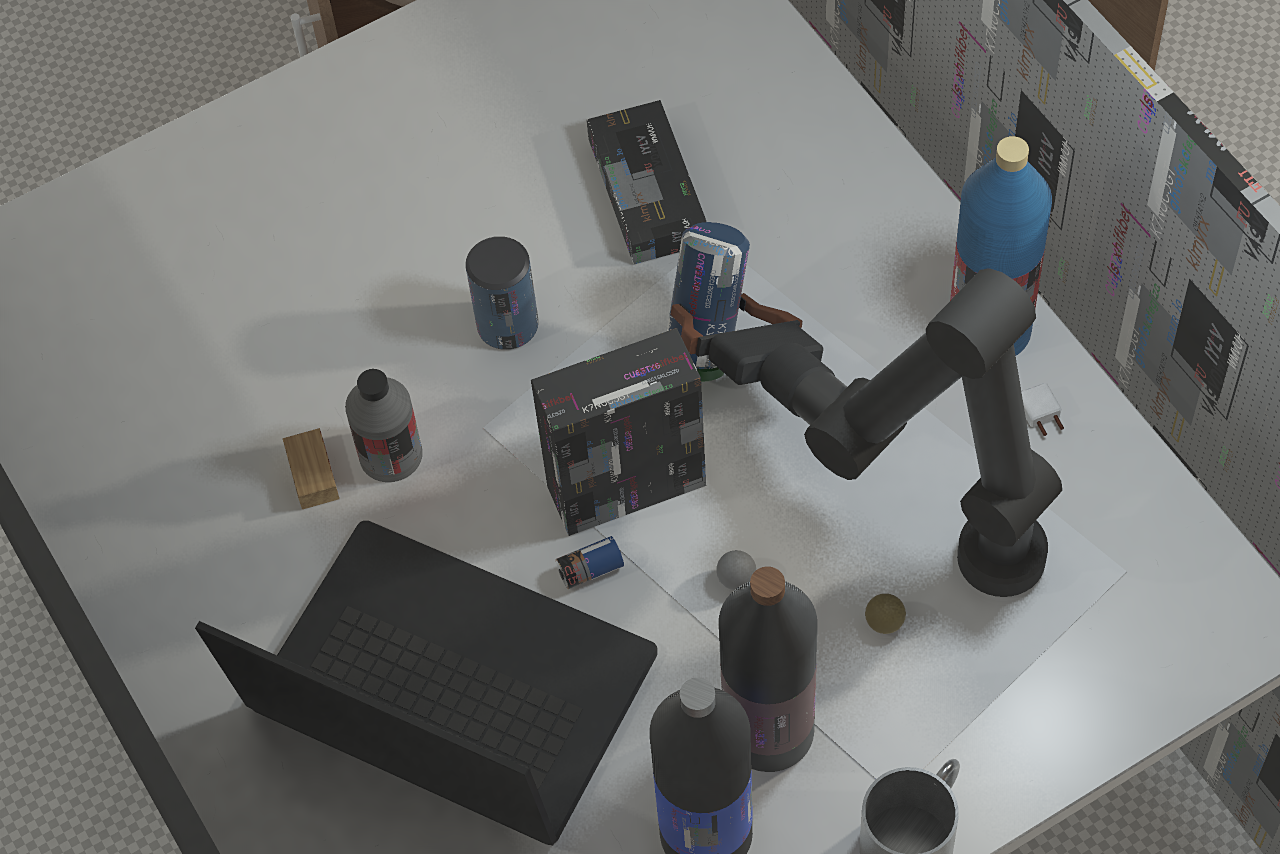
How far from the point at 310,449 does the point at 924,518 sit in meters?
0.630

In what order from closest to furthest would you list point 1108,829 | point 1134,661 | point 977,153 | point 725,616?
point 725,616 → point 1134,661 → point 977,153 → point 1108,829

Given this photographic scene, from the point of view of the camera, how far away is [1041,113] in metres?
2.693

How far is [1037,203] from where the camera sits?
248.5 centimetres

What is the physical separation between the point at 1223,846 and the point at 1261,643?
0.721m

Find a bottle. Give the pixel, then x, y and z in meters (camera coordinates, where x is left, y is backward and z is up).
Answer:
(1004,222), at (-0.351, -2.484, 0.197)

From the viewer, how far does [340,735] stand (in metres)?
2.438

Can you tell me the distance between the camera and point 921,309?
272.8cm

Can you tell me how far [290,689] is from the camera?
2368 millimetres

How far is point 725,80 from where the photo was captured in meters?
2.896

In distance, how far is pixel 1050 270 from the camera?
2866mm

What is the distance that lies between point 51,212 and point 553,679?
81.4 centimetres

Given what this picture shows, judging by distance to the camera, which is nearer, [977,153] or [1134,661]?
[1134,661]

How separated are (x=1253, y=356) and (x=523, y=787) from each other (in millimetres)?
846

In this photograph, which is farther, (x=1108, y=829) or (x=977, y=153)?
(x=1108, y=829)

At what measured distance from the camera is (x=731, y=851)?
238.1 centimetres

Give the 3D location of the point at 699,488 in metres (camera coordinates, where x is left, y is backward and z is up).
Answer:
(-0.061, -2.628, -0.063)

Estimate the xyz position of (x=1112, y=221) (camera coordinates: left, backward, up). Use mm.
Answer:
(-489, -2669, 213)
